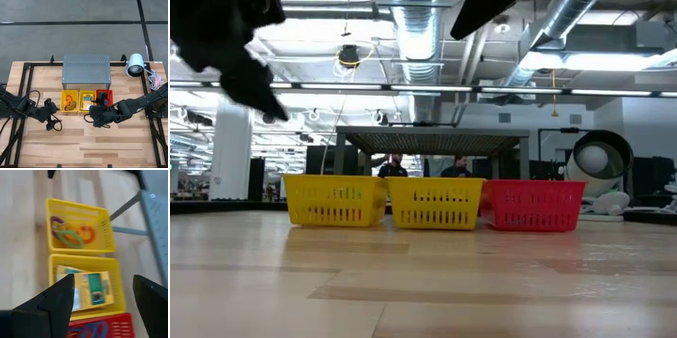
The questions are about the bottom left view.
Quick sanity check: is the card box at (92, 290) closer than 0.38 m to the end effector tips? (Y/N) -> Y
